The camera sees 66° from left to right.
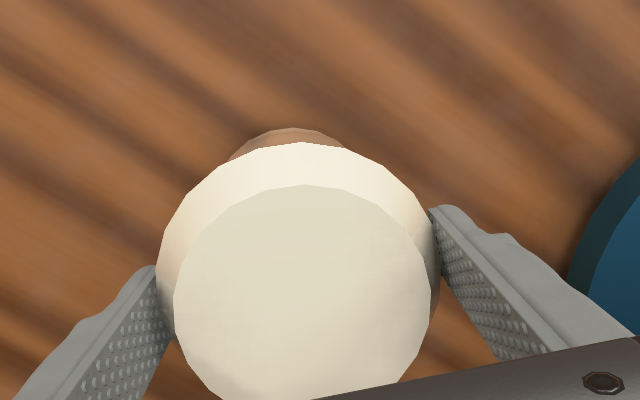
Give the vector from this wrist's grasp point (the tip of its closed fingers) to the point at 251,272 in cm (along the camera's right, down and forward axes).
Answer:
(-1.3, -0.3, -3.7)

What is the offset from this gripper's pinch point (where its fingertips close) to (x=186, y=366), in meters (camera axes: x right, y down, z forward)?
(-0.077, 0.081, 0.125)

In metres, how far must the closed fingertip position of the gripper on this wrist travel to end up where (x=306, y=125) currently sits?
0.110

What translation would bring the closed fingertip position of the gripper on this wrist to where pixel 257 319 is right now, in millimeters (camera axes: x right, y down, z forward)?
(-12, 12, -34)

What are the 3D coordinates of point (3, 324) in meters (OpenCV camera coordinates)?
(-0.192, 0.076, 0.297)

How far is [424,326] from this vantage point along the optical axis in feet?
0.510

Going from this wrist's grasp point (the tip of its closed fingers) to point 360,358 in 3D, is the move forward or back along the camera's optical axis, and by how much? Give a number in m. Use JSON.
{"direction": "back", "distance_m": 0.028}

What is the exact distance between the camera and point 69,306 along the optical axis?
0.295m

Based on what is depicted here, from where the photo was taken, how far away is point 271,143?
0.208 m

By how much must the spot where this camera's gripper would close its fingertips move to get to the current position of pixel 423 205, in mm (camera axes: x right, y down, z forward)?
(68, -21, 102)

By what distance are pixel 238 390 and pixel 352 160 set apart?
0.269 ft

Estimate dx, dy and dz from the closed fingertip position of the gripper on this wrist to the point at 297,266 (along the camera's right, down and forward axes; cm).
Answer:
(0.0, -0.4, -3.7)

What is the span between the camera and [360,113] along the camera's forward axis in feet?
0.889

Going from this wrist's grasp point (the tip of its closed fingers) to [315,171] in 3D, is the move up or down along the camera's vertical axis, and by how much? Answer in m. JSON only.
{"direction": "up", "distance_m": 0.033}

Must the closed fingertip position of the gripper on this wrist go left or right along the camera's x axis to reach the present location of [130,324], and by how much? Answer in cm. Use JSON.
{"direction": "left", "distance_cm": 4.9}

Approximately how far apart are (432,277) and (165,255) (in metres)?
0.086

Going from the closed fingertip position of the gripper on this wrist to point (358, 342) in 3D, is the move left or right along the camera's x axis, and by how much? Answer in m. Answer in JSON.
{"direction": "right", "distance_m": 0.019}

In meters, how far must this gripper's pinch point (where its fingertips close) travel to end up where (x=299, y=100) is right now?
0.116

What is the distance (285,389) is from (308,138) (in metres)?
0.110

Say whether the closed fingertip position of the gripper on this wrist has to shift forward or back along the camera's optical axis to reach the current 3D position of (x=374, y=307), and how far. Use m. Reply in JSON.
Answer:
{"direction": "back", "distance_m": 0.031}
